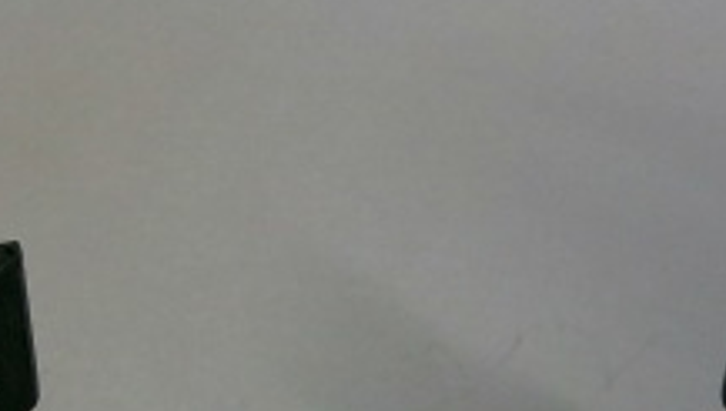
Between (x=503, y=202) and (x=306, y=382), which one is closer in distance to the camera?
(x=306, y=382)

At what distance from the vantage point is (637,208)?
0.554 feet

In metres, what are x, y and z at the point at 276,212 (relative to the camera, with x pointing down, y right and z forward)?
(0.002, -0.023, 0.186)

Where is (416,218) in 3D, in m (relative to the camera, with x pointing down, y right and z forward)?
(0.003, 0.012, 0.178)

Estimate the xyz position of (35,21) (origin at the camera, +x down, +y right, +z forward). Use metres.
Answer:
(-0.069, -0.122, 0.262)

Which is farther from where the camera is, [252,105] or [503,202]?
[252,105]

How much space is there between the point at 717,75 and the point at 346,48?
10.0 cm

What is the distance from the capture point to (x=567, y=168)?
0.18 m

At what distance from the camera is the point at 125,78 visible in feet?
0.76

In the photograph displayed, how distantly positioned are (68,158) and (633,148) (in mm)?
157

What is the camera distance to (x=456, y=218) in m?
0.18

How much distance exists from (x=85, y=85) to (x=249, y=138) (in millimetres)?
69

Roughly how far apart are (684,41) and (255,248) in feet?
0.41

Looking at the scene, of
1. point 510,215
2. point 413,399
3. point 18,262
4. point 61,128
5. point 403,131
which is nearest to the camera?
point 18,262

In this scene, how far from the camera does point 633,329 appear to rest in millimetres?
151

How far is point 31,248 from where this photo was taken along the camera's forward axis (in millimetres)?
194

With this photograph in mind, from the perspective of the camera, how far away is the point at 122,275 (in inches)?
7.17

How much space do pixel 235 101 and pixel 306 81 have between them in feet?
0.07

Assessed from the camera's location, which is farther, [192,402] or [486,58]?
[486,58]

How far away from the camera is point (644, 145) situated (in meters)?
0.18

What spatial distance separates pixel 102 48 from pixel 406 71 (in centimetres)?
10.9

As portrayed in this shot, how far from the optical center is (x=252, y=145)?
7.97 inches

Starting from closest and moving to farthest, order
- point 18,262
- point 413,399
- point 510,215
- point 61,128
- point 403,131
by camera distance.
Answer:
point 18,262, point 413,399, point 510,215, point 403,131, point 61,128
